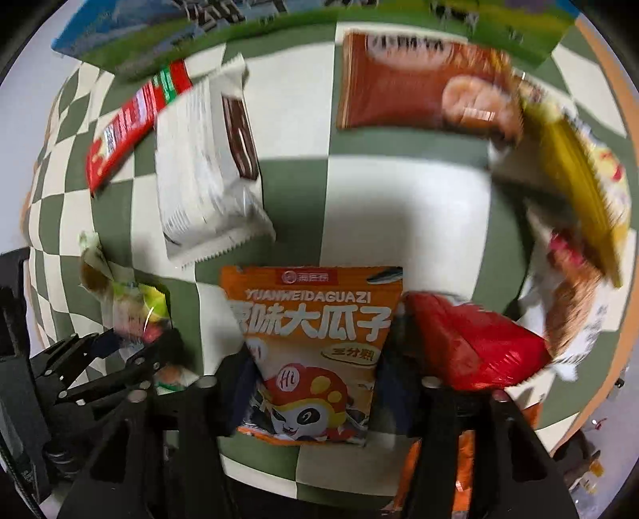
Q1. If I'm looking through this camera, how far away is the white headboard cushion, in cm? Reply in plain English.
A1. I can't spot any white headboard cushion.

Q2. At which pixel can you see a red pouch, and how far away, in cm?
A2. column 471, row 347, 7.4 cm

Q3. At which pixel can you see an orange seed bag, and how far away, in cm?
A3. column 312, row 343, 9.1 cm

